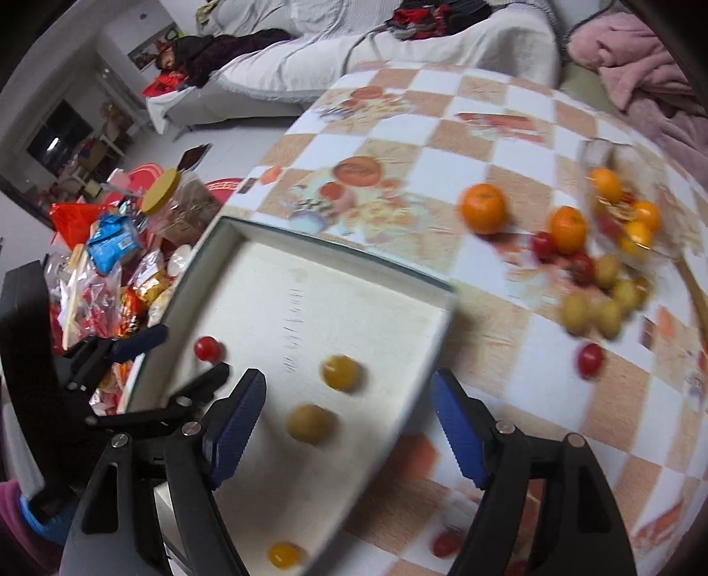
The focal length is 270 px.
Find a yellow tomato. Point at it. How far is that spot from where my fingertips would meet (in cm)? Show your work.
Where the fingertips would meet: at (349, 377), depth ≈ 12.9 cm
Yellow tomato: at (340, 373), depth ≈ 15.8 cm
Forward = object depth - fingertip depth = 15.8 - 12.9 = 2.9 cm
Right of the fingertips ≈ -0.5 cm
Down from the fingertips ≈ 0.5 cm
Distance = √(forward² + right² + down²) = √(2.9² + (-0.5)² + 0.5²) = 3.0 cm
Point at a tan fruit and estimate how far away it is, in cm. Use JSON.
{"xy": [310, 423], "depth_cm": 14.8}
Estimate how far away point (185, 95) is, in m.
1.215
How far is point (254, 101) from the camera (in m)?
1.029
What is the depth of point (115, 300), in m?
0.419
